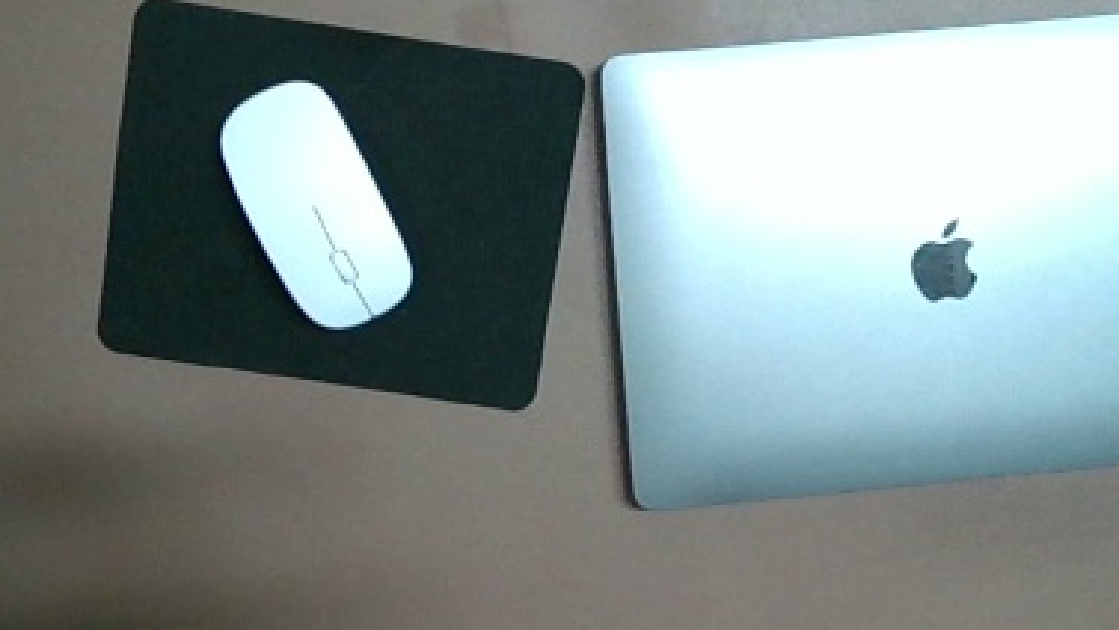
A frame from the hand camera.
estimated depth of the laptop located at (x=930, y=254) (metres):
0.533
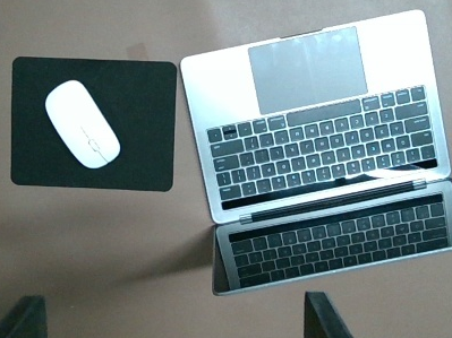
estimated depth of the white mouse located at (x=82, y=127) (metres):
0.526
